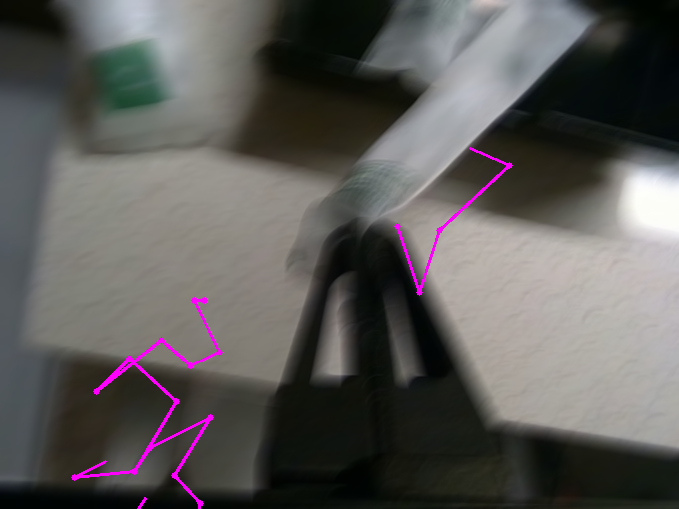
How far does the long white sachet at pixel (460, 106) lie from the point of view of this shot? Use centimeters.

14.5

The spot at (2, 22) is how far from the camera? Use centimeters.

44.4

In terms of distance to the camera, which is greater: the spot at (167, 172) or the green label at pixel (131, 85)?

spot at (167, 172)

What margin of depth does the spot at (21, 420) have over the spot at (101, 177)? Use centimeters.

23.5

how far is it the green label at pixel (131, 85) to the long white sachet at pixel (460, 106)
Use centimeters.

15.3

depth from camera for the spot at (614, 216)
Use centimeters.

27.4

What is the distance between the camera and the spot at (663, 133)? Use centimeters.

23.9

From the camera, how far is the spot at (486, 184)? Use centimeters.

26.5

